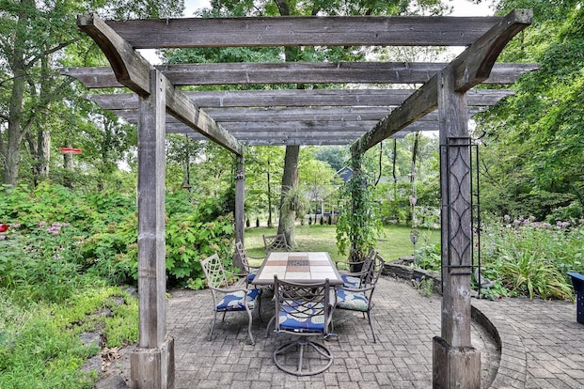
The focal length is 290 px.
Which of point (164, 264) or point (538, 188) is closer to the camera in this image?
point (164, 264)

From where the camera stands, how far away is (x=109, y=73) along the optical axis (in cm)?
239

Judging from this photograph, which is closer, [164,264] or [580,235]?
[164,264]

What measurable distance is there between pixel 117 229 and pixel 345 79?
4.40 metres

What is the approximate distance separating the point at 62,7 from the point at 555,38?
10.3 m

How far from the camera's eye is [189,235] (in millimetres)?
4551

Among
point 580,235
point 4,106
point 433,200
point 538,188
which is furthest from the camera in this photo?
point 433,200

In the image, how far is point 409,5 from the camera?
611 centimetres

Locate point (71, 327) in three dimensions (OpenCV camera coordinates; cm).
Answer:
(-209, 126, 271)

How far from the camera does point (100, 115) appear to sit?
10.8m

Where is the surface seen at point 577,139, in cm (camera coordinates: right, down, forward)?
(479, -92, 473)

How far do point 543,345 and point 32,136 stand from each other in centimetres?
1434

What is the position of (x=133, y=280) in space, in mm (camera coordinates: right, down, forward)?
(-2462, 1333, 4442)

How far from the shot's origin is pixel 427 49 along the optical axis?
10.4 metres

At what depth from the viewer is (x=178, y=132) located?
460cm

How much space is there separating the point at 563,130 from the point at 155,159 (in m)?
6.61

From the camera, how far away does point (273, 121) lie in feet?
13.7

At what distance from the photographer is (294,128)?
456cm

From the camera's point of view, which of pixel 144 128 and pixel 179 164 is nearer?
pixel 144 128

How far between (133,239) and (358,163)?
4080 millimetres

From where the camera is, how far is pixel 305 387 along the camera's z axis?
7.20 feet

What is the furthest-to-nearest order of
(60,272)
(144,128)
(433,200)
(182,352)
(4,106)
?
(433,200)
(4,106)
(60,272)
(182,352)
(144,128)

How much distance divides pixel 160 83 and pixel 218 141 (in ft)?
6.89
